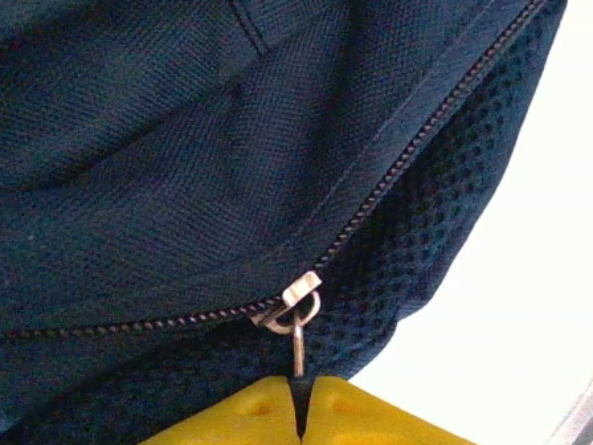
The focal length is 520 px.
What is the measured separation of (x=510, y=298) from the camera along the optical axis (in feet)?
0.591

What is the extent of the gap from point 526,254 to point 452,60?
104 mm

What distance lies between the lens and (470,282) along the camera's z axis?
0.172m

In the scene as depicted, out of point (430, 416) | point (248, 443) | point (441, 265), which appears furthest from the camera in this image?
point (430, 416)

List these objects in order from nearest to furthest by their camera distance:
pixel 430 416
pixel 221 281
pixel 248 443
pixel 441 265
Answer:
pixel 248 443 → pixel 221 281 → pixel 441 265 → pixel 430 416

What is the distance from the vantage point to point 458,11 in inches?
4.10

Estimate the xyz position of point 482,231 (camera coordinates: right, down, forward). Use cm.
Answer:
(6.2, 0.3, 17.3)

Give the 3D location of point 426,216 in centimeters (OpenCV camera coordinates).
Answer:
(2.9, -0.1, 11.4)

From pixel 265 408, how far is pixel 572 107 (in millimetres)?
171

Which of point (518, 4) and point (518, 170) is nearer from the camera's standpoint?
point (518, 4)

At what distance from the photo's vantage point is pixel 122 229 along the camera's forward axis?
3.62 inches

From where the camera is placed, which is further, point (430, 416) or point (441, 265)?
point (430, 416)

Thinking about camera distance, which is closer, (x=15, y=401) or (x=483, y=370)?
(x=15, y=401)

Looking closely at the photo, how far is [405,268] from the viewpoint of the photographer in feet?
0.368

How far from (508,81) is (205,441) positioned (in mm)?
98

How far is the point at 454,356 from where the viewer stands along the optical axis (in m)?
0.169

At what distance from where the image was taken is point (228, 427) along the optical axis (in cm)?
7.4

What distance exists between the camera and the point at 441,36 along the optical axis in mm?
103

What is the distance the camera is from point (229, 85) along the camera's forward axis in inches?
4.29

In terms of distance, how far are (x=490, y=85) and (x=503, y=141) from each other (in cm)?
1.3

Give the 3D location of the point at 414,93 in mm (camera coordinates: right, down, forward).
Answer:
(24, -26, 103)
